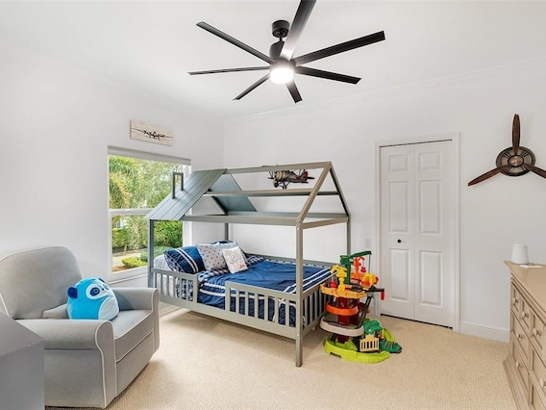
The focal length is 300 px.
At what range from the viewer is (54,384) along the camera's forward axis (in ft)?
5.95

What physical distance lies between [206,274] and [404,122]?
9.24 feet

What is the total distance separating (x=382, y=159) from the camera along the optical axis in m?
3.55

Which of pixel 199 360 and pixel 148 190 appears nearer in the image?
pixel 199 360

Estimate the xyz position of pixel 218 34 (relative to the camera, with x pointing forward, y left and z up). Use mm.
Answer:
(1718, 320, 997)

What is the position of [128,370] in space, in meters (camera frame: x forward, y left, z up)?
(2.06, 1.02, -1.16)

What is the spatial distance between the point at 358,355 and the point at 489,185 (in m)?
2.10

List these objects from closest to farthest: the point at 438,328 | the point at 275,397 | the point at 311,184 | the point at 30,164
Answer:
the point at 275,397 < the point at 30,164 < the point at 438,328 < the point at 311,184

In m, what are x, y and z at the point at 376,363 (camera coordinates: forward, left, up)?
(2.53, -0.87, -1.34)

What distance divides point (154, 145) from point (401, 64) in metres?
2.83

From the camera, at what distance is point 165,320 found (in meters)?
3.37

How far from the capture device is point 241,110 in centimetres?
417

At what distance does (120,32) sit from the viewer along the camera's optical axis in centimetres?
219

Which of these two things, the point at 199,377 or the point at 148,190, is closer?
the point at 199,377

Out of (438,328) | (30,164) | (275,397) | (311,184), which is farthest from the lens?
(311,184)

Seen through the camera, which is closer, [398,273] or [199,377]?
[199,377]

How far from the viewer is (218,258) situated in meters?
3.58

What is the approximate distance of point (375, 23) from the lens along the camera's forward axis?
6.98 feet

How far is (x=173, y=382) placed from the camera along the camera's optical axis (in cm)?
221

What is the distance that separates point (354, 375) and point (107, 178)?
118 inches

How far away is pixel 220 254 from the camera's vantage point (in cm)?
362

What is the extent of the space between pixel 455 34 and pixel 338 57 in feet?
2.89

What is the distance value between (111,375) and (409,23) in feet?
10.4
